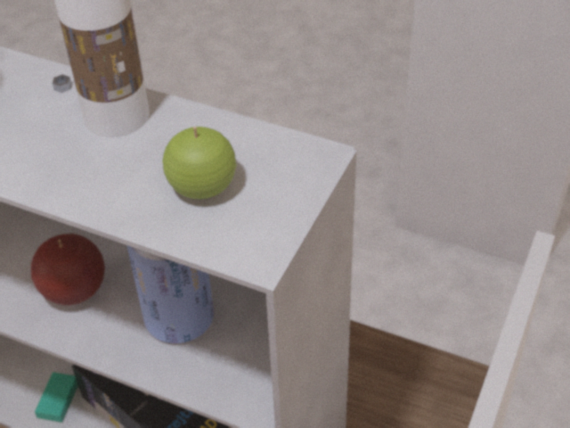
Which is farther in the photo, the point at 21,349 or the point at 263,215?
the point at 21,349

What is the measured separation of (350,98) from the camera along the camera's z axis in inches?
116.18

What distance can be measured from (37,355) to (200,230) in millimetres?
568

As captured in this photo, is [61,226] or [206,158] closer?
[206,158]

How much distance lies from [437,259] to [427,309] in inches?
6.96

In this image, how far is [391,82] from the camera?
3.002 meters

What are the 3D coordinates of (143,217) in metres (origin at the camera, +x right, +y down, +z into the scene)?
(-0.116, 0.003, 0.757)

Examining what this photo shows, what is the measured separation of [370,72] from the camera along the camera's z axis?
304.0 cm

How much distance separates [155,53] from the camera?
3147 millimetres

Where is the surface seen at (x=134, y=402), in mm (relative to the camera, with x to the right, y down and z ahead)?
(-177, 221, 1083)

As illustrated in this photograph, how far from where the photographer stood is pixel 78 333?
0.960 m

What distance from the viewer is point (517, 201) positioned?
2.309 metres

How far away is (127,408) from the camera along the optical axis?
1077 mm

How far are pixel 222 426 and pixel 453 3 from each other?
4.094ft

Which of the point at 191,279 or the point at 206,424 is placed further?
the point at 206,424

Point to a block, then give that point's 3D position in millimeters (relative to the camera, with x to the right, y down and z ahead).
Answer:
(56,397), at (-286, 229, 1153)

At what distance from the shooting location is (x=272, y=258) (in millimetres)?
722

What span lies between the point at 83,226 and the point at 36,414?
479mm
